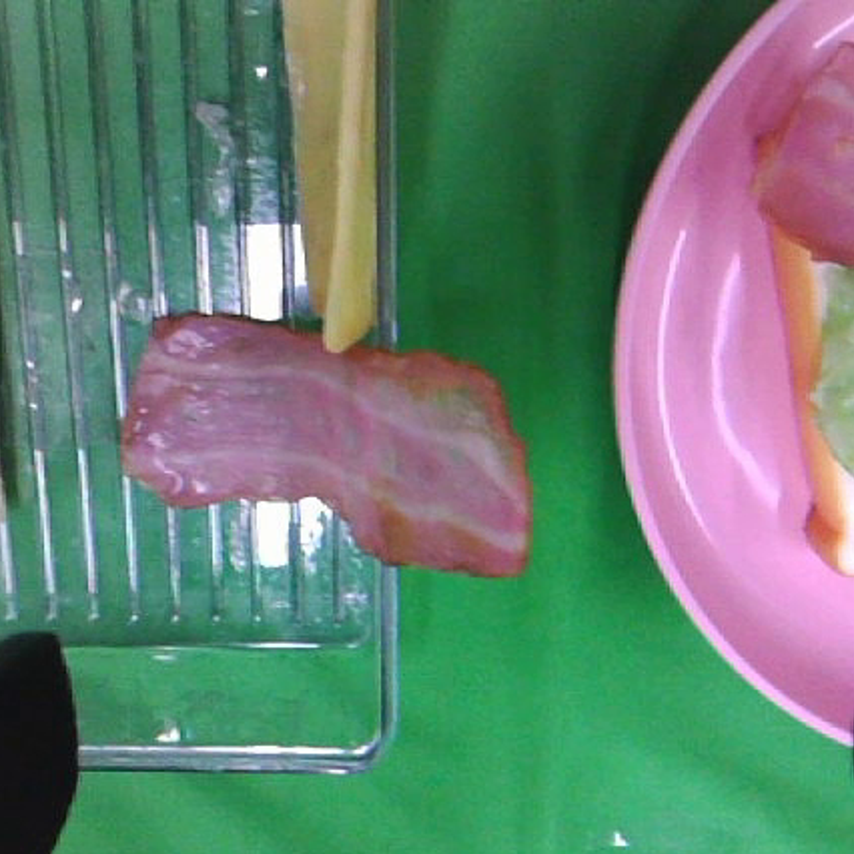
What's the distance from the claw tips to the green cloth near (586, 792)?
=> 18.3 cm
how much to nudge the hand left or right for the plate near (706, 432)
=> 6.5 cm to the right
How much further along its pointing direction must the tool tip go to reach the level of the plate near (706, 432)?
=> 13.9 cm
